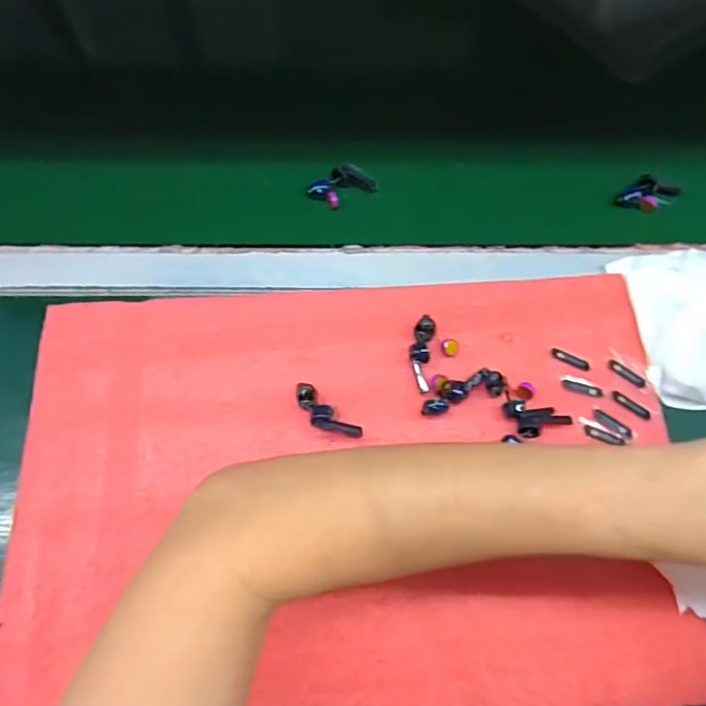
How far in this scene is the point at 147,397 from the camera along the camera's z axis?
0.36 m

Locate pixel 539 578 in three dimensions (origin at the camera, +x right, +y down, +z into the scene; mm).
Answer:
(108, 131, 318)

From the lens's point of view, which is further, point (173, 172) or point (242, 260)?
point (173, 172)

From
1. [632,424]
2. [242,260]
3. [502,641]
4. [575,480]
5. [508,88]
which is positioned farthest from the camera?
[508,88]

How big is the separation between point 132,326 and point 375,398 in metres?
0.17

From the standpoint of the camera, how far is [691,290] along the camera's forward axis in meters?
0.38

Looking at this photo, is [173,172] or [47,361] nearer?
[47,361]

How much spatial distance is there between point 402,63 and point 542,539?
0.83m

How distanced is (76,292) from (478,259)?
0.970ft

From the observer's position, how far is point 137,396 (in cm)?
35.7

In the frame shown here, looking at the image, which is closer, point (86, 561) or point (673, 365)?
point (86, 561)

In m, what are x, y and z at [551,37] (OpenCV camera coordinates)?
(0.280, -0.446, 0.773)

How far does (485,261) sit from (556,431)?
137 mm

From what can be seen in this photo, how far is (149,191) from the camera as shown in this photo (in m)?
0.84

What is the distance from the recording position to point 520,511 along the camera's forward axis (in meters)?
0.21

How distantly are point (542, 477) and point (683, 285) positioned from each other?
0.832ft

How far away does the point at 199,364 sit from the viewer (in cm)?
36.6

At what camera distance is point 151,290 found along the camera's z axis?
0.40 meters

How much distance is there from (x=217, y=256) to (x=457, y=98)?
2.025 ft

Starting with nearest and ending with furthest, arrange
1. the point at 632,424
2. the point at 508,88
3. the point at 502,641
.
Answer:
the point at 502,641
the point at 632,424
the point at 508,88

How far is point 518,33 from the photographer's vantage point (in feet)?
2.56

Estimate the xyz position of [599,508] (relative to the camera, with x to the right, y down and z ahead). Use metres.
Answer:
(0.092, 0.058, 0.204)

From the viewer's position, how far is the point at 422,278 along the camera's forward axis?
16.00 inches
